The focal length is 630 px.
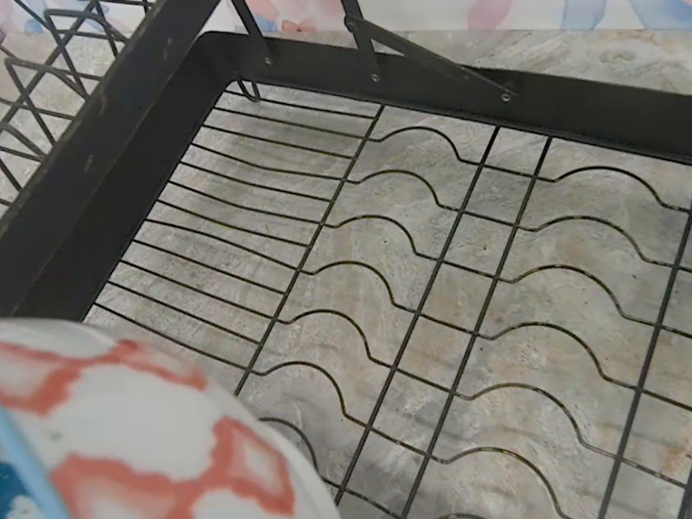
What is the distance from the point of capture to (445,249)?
398mm

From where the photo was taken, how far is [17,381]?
7.2cm

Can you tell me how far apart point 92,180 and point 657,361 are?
294mm

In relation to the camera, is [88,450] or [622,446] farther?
[622,446]

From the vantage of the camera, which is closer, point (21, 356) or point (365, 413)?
point (21, 356)

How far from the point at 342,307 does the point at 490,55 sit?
0.225 m

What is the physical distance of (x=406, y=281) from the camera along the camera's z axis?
1.345 feet

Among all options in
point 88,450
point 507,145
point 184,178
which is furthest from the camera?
point 184,178

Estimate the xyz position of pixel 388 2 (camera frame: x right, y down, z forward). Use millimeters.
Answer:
(34, -198, 530)

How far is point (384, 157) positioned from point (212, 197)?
0.464 ft

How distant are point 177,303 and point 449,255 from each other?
203 millimetres

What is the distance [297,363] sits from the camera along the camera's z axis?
1.338 feet

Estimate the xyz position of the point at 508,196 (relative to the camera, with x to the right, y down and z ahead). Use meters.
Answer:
(0.103, -0.037, 0.406)

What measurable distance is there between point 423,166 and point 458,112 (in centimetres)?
4.1

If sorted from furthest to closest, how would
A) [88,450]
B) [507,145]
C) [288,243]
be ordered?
[288,243]
[507,145]
[88,450]

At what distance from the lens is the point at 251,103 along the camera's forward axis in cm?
54.9

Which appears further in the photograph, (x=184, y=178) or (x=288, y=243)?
(x=184, y=178)

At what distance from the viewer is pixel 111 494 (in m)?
0.063

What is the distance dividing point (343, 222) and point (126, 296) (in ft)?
0.589

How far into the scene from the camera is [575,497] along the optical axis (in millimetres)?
325

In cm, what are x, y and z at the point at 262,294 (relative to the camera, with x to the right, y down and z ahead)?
(-6.0, 2.4, 44.8)

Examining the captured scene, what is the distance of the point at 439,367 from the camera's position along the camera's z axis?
37.8cm

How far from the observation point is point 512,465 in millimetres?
342
